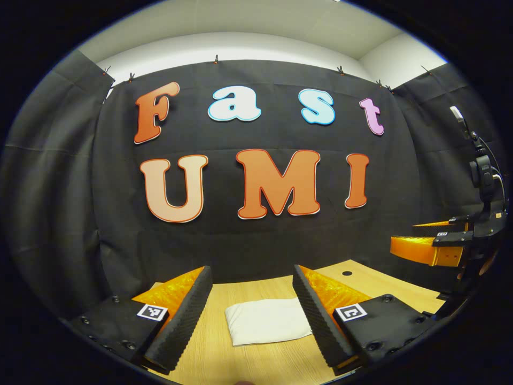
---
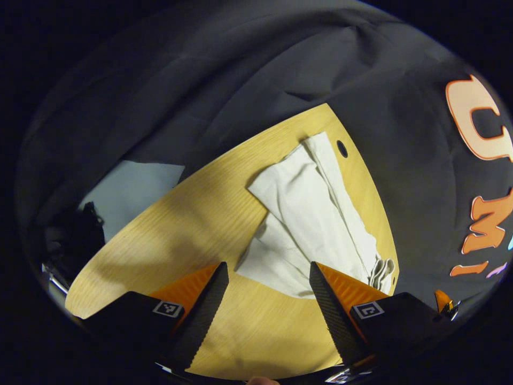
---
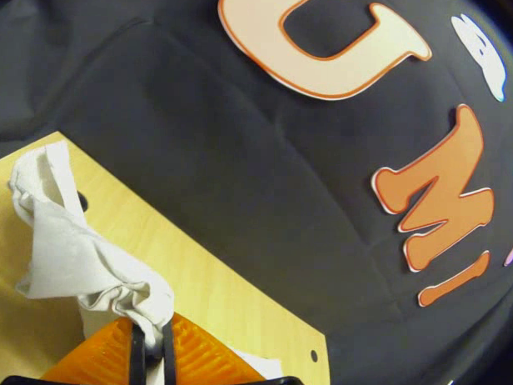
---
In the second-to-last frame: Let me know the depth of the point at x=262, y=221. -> approx. 20.7 centimetres
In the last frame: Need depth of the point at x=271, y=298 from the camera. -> approx. 77.7 centimetres
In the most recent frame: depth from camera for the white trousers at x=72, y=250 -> approx. 11.7 centimetres
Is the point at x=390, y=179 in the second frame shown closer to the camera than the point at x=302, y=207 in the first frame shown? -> yes
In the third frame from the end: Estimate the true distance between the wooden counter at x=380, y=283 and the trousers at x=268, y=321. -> approx. 59.2 centimetres
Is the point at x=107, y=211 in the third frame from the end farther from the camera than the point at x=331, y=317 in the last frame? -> no
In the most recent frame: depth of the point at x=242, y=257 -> approx. 67.7 centimetres
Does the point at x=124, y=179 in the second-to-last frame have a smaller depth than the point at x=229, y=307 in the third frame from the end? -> no
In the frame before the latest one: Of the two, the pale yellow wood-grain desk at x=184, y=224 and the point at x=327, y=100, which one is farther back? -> the point at x=327, y=100
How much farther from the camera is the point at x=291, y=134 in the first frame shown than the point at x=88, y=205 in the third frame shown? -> 29.5 centimetres
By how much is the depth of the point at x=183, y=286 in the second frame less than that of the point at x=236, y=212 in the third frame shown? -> 49.8 centimetres
